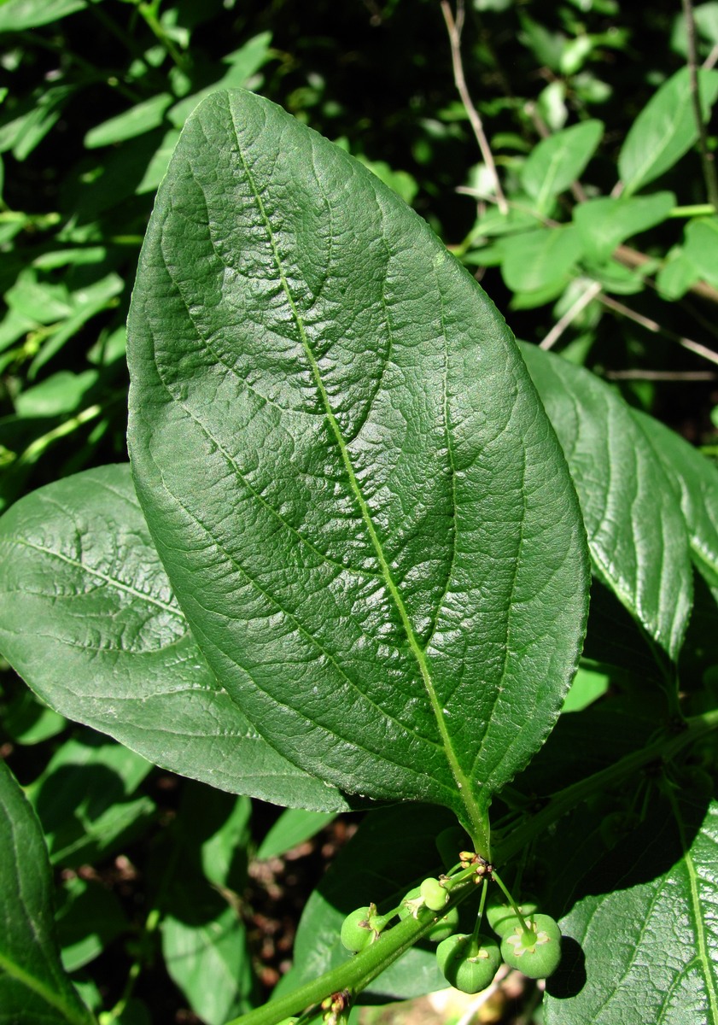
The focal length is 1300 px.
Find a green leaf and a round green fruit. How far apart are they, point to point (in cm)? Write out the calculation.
Green leaf: at (348, 471), depth ~ 16.7 cm
Round green fruit: at (534, 947), depth ~ 16.3 cm
Difference across the image ~ 6.4 cm
Depth difference = 16.7 - 16.3 = 0.4 cm
Total distance = sqrt(difference across the image**2 + depth difference**2) = sqrt(6.4**2 + 0.4**2) = 6.4 cm
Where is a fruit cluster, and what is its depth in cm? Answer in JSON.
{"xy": [472, 948], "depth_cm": 16.5}
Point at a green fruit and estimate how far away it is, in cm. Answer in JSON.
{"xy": [468, 962], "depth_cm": 16.3}
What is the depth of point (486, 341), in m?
0.161
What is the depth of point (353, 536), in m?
0.167
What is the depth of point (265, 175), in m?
0.162
